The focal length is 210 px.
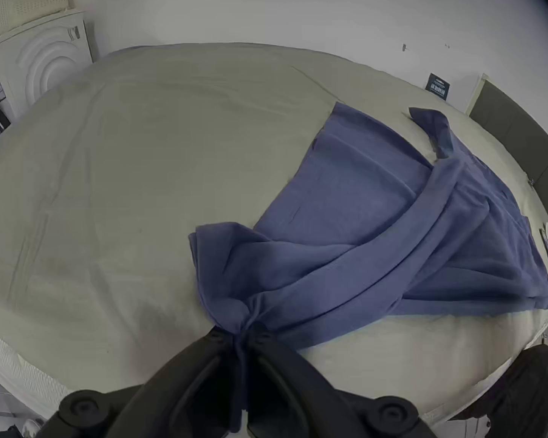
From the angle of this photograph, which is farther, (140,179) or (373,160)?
(373,160)

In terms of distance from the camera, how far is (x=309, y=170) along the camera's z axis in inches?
7.75

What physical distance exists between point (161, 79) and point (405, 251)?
46.2 centimetres

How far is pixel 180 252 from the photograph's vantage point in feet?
0.426

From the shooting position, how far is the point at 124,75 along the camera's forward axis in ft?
1.162

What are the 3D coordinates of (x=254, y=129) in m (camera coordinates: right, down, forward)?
(-0.020, -0.100, 0.226)

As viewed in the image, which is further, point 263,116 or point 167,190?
point 263,116

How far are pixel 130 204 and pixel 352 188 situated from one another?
0.633 feet

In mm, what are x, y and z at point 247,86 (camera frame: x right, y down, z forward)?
(-36, -218, 309)

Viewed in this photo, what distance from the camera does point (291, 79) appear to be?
1.217 feet

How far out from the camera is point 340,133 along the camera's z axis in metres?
0.237

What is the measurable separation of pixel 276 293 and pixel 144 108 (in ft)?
0.962

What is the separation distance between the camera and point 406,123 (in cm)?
34.8

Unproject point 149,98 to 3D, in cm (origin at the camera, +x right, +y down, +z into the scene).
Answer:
(-18.3, -19.2, 26.1)

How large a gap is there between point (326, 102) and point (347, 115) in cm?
6.9

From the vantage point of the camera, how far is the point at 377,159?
0.738ft

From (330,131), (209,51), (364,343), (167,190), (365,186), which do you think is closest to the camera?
(364,343)

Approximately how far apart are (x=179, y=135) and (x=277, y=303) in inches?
7.61

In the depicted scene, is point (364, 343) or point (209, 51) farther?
point (209, 51)

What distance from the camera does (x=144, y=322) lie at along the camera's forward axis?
3.90 inches

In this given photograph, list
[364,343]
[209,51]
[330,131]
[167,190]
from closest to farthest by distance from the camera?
[364,343]
[167,190]
[330,131]
[209,51]

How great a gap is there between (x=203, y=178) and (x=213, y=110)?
0.420 feet

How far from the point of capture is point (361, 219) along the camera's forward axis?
0.177 m
